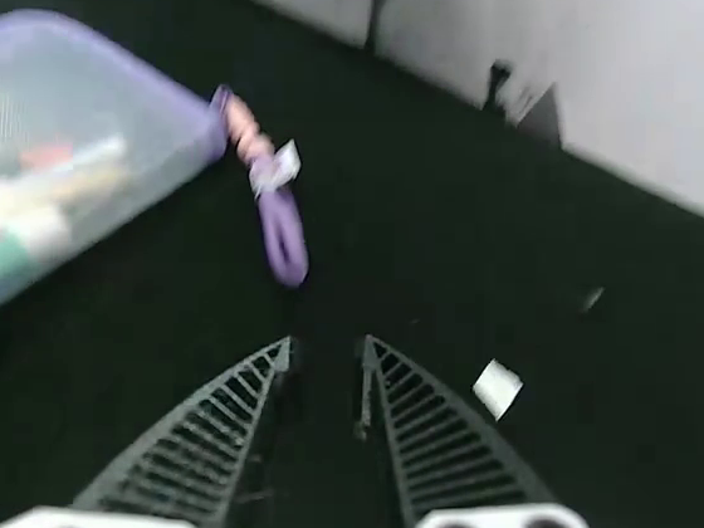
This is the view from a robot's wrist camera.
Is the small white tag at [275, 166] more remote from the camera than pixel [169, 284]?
Yes
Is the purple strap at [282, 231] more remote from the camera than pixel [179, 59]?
No
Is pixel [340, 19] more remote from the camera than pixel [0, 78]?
Yes
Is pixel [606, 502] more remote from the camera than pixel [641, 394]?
No
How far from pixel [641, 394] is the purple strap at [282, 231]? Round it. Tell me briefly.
I get 0.23m.
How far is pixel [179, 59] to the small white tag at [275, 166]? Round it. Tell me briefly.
Just about 0.11m.
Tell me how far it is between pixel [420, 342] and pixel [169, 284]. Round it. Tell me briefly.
About 0.13m, straight-line.
